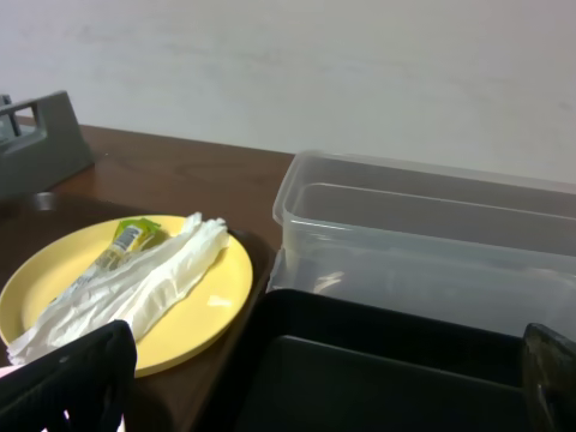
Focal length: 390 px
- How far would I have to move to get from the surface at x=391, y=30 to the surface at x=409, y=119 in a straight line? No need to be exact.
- The distance is about 0.13 m.
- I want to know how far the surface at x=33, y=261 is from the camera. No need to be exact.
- 0.34 m from the camera.
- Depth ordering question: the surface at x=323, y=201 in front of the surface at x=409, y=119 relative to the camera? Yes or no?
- yes
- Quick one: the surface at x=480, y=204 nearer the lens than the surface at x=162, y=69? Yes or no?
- yes
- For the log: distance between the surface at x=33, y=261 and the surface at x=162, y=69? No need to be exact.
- That's roughly 0.37 m.
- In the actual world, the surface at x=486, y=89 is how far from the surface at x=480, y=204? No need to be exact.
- 0.25 m
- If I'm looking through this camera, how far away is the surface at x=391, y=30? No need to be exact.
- 0.51 m.
